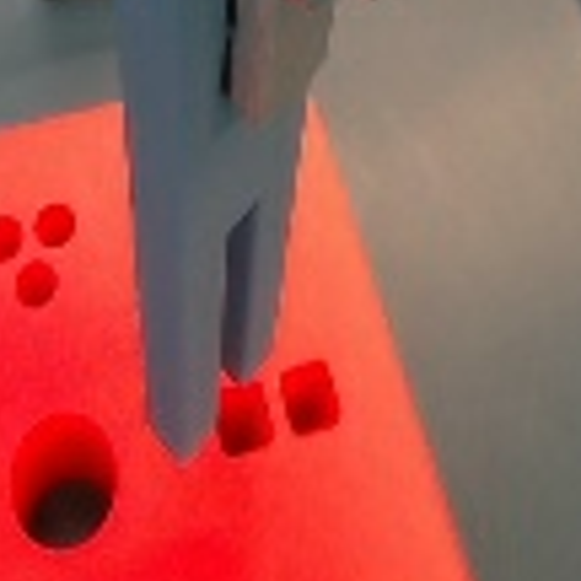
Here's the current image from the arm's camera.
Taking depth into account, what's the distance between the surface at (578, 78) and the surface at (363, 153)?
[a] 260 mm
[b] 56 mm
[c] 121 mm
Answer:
[c] 121 mm
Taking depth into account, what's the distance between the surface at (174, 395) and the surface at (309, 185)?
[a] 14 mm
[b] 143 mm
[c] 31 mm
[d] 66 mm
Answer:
[b] 143 mm
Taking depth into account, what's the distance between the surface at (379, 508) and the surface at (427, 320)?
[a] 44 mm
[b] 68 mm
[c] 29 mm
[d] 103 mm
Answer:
[d] 103 mm
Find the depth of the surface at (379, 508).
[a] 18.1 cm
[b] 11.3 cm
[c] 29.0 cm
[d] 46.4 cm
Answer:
[c] 29.0 cm
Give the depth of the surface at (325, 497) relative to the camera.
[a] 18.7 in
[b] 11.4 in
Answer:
[b] 11.4 in
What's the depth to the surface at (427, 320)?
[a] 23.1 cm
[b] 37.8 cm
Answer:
[b] 37.8 cm
